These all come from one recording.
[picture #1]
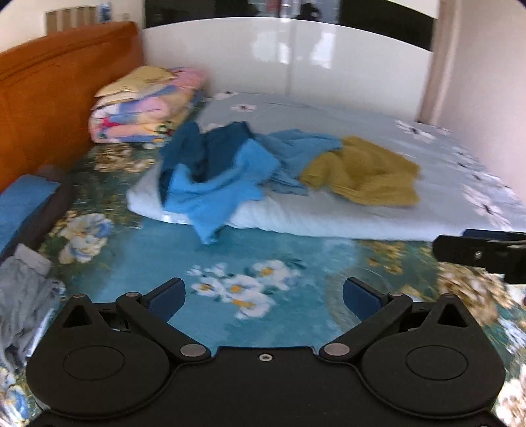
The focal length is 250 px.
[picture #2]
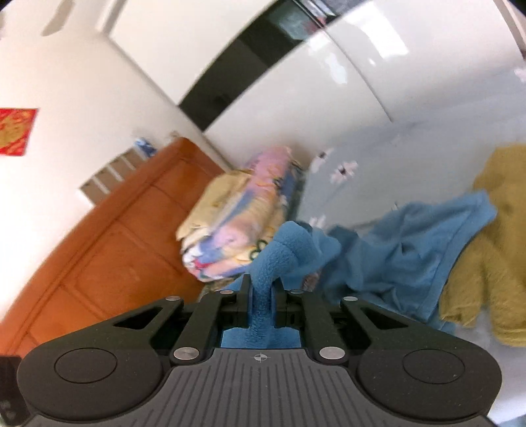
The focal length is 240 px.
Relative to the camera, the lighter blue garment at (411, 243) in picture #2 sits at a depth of 318 millimetres.
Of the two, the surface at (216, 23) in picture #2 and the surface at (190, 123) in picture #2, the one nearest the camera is the surface at (216, 23) in picture #2.
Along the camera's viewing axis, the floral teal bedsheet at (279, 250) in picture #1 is 565 millimetres out.
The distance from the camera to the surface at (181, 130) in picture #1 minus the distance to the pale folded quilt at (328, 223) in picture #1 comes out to 143 millimetres.
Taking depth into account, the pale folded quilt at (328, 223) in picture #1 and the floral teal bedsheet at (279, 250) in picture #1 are 135 millimetres apart.
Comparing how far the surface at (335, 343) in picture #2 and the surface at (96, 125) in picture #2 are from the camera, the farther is the surface at (96, 125) in picture #2.
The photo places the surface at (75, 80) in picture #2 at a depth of 1023 millimetres.
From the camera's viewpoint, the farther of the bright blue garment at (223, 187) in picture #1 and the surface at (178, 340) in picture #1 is the bright blue garment at (223, 187) in picture #1.
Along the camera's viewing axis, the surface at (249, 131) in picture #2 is 1495 millimetres out.
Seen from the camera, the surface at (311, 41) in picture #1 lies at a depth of 1301 millimetres.
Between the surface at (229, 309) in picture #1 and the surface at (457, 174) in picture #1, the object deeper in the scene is the surface at (457, 174) in picture #1.
